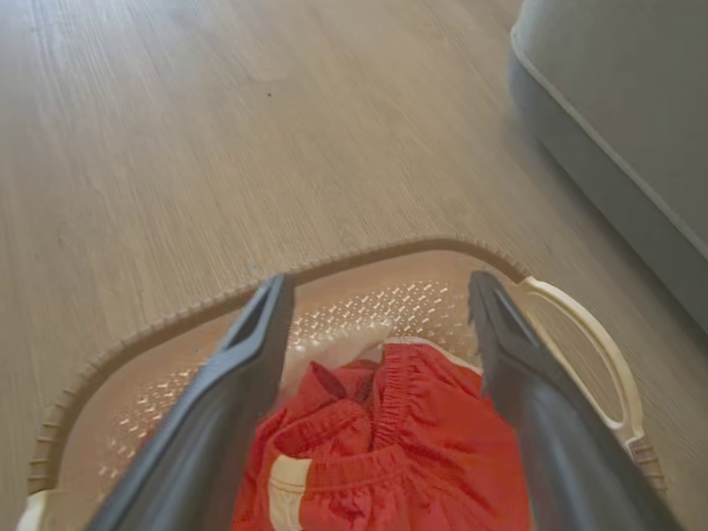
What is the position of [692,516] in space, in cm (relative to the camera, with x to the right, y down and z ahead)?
(30.6, 22.9, 37.4)

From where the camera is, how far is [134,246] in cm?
42.9

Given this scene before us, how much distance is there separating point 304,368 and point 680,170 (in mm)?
377

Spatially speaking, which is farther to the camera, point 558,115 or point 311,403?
point 558,115

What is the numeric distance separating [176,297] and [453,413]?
0.261m

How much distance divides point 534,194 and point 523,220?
52 mm

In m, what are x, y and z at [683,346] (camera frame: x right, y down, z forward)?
(0.371, 0.093, 0.463)

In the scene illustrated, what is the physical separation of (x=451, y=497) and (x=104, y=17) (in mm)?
695

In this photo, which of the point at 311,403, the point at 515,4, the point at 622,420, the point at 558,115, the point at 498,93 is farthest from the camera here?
the point at 515,4

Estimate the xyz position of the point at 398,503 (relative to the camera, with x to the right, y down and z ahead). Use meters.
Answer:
(0.025, 0.133, 0.250)

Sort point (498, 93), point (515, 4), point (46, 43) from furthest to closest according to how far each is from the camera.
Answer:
point (515, 4)
point (498, 93)
point (46, 43)

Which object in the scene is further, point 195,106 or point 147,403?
point 195,106

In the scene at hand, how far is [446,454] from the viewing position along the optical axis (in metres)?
0.296

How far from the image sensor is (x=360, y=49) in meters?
0.640

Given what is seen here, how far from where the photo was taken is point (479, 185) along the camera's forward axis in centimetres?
53.7

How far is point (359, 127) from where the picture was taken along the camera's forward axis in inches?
21.83

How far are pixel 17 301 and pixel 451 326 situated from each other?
1.194 feet

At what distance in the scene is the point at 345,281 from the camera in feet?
0.958

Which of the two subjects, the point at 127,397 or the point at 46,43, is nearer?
the point at 127,397

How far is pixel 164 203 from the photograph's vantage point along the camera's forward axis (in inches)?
17.99

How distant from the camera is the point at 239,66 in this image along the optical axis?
57.7cm

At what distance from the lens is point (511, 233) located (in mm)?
506

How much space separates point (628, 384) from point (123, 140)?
522 millimetres
